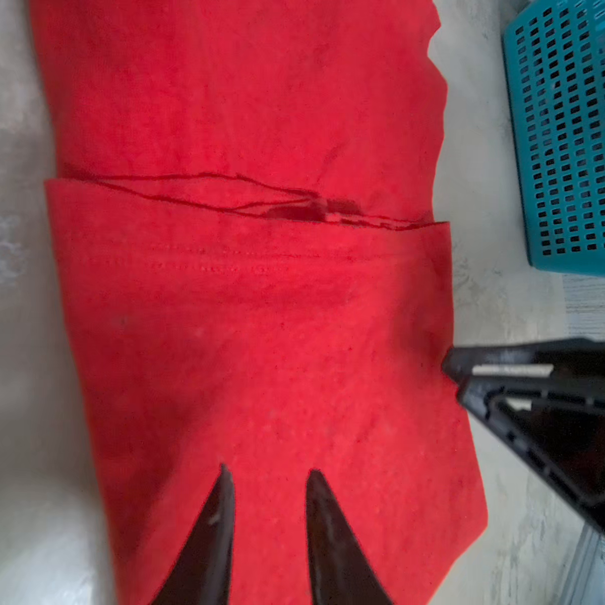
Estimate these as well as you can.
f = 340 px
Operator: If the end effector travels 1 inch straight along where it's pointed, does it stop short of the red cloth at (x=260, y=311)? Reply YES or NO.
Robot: YES
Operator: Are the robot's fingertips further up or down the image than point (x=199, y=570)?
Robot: up
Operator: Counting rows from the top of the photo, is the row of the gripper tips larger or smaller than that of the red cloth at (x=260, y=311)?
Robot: larger
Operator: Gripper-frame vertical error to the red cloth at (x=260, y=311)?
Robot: up: 0.8 inches
